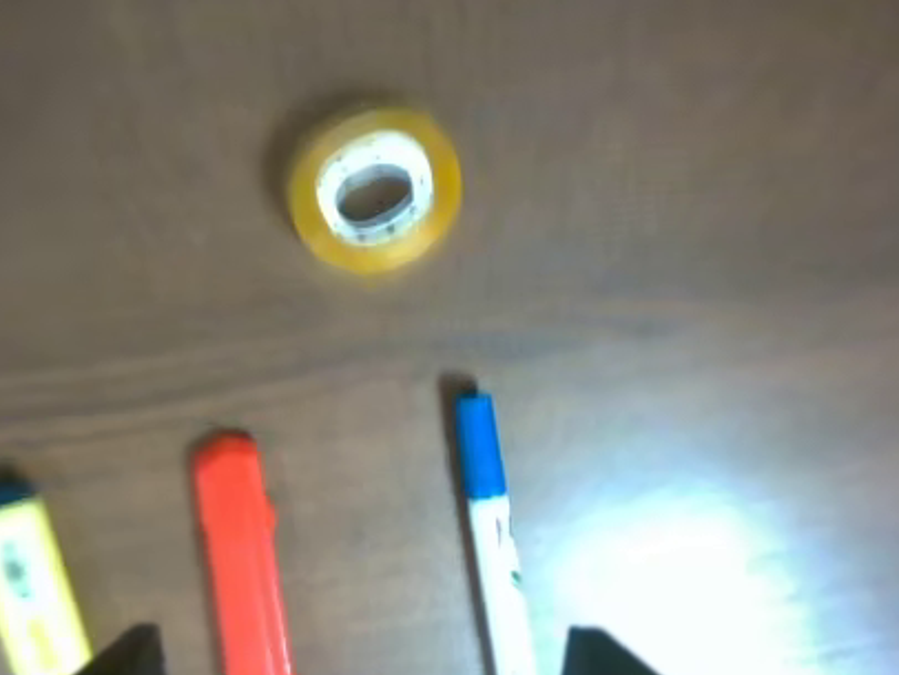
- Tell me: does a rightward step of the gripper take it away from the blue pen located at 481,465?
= No.
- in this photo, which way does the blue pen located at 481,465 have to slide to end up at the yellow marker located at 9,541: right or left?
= left
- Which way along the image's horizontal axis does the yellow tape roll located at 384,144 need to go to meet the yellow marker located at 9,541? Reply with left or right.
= left
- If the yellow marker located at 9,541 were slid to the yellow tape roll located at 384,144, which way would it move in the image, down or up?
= up
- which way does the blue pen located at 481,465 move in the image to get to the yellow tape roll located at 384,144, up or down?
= up
